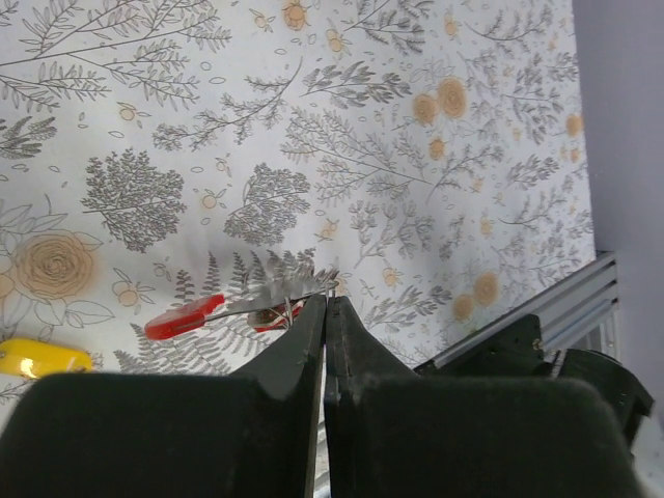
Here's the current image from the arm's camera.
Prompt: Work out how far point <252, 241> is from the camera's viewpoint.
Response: 29.7 centimeters

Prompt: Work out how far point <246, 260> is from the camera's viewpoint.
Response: 29.5 centimeters

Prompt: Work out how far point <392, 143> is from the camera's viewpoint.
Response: 36.0 centimeters

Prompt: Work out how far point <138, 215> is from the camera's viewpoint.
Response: 25.5 centimeters

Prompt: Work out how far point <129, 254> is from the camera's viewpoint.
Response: 25.4 centimeters

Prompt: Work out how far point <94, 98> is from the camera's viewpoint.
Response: 23.9 centimeters

